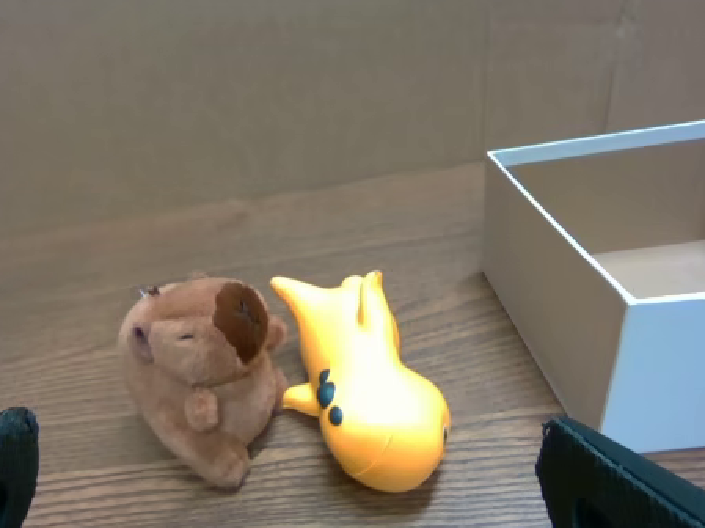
Operator: The brown plush animal less wide than 0.2 meters?
1: No 2: Yes
Robot: 2
Operator: Could you tell me how far apart the brown plush animal located at [200, 337] and the yellow toy located at [377, 404] really are?
1: 0.14 meters 2: 0.22 meters 3: 0.09 meters
Robot: 3
Operator: The brown plush animal is how far from the camera?
1: 0.15 meters 2: 0.25 meters
Robot: 2
Operator: At what distance from the camera does the yellow toy appear?
1: 0.12 meters 2: 0.24 meters
Robot: 2
